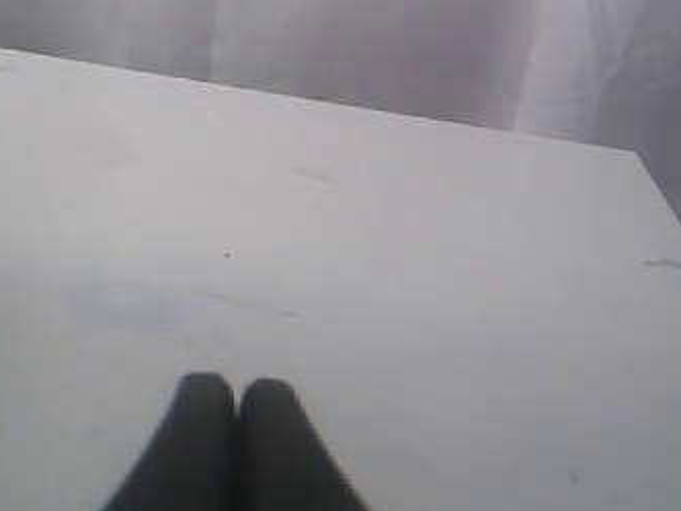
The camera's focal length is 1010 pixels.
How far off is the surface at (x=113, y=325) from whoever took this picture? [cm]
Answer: 45.2 centimetres.
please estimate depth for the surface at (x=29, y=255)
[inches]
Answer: Its depth is about 19.1 inches.
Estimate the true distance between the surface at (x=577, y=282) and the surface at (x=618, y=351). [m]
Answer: It comes to 0.061 metres.
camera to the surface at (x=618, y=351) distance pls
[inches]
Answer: Estimated at 20.4 inches.
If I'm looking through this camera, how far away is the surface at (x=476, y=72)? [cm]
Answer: That's 80.8 centimetres.
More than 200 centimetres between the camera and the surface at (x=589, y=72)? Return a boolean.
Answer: False
